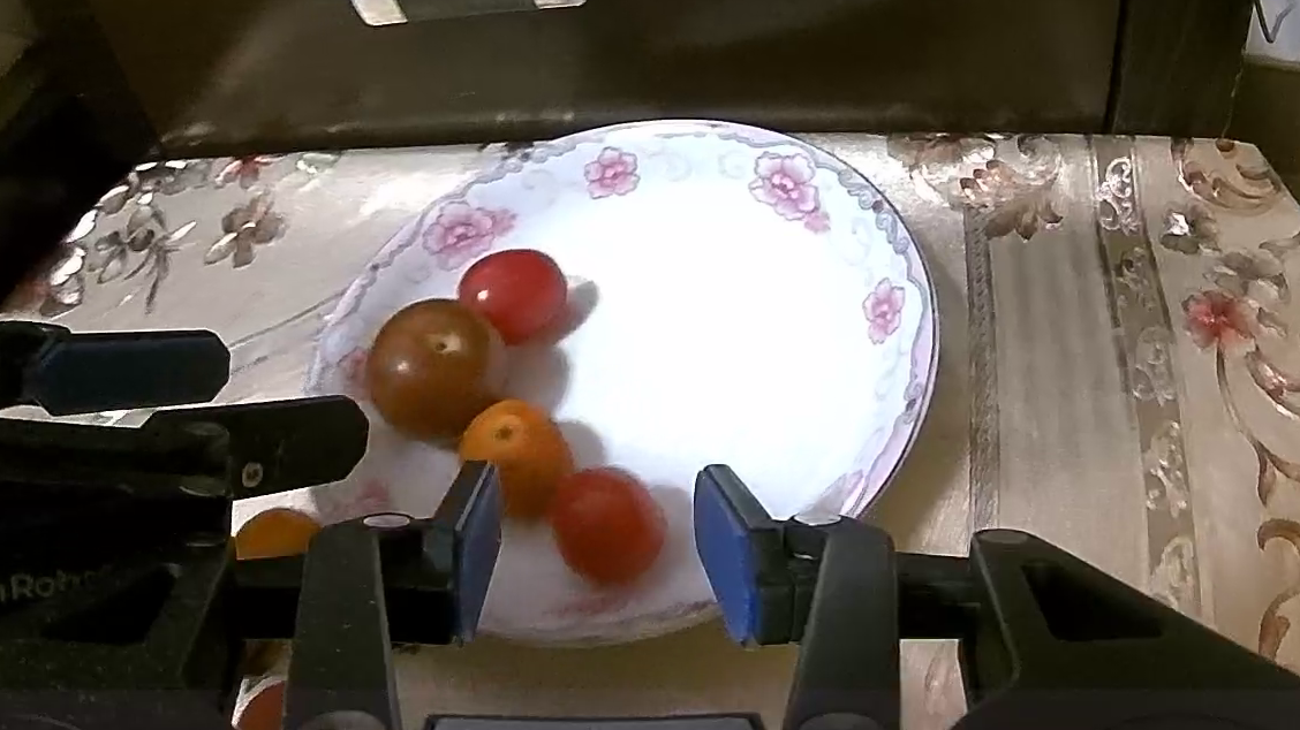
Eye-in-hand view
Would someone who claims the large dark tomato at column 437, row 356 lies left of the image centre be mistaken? no
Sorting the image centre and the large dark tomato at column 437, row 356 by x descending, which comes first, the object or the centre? the centre
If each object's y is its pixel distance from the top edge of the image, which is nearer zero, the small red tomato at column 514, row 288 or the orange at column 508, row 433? the small red tomato
